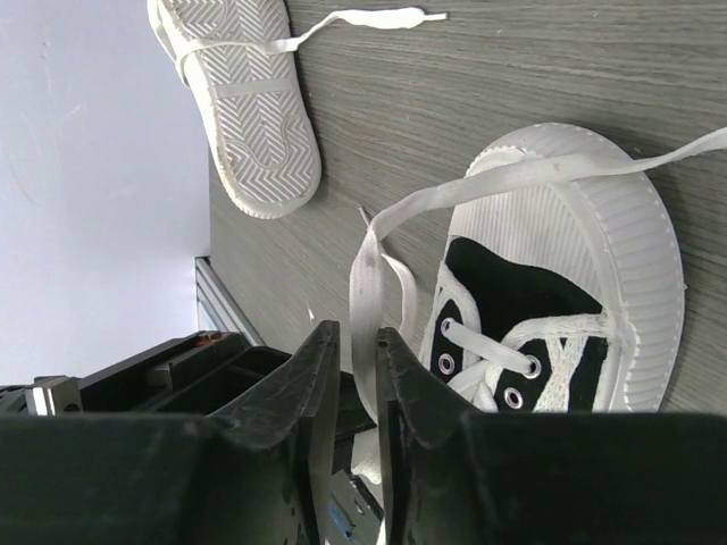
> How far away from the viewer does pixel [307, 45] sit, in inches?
~14.9 inches
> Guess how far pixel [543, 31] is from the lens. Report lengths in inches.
~8.0 inches
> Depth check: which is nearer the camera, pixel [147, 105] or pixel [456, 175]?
pixel [456, 175]
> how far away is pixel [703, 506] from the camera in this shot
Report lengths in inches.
~1.2 inches
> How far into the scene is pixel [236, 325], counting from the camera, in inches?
~25.6 inches
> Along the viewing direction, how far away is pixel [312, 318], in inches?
~17.6 inches
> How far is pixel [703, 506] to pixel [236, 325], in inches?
~25.6 inches
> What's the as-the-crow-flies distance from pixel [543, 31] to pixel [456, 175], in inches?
~3.2 inches
